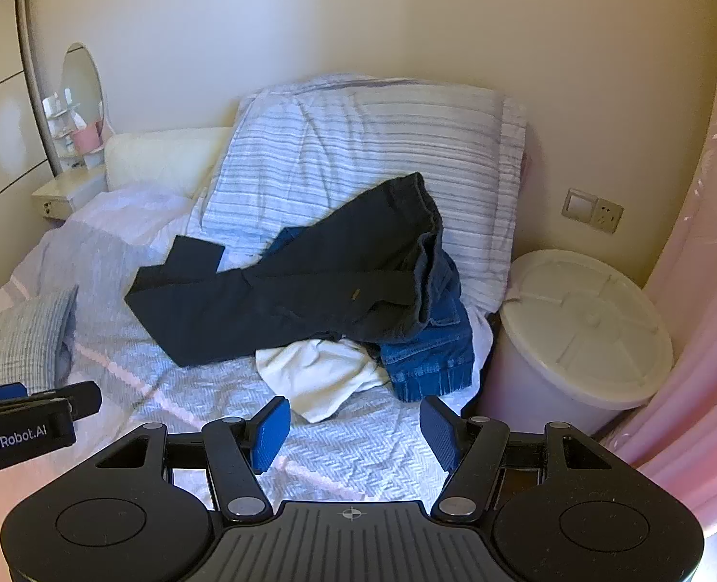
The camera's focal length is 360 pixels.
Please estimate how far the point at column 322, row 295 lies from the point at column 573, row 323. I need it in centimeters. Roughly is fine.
54
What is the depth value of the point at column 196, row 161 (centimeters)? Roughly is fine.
96
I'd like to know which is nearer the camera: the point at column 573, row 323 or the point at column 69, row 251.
point at column 573, row 323
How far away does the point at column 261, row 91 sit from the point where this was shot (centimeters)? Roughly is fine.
91
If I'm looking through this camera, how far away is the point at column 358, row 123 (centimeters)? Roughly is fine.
78
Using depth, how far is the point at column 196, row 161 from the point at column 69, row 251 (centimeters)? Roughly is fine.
51
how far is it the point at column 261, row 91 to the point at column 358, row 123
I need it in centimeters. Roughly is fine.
37
